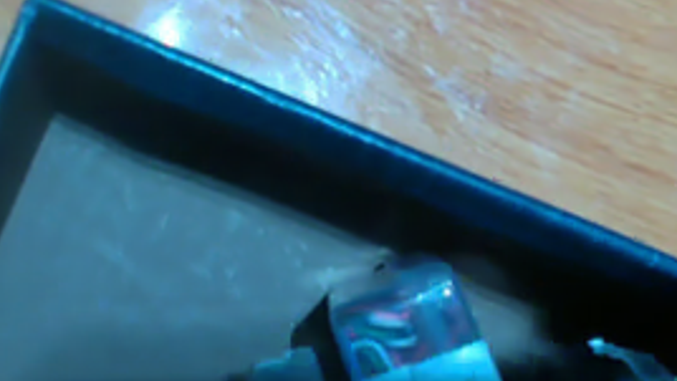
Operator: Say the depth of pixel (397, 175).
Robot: 19.9 centimetres
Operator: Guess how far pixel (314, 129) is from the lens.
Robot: 18.8 centimetres
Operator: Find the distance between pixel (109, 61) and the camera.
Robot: 19.0 centimetres
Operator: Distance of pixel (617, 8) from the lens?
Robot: 27.3 centimetres
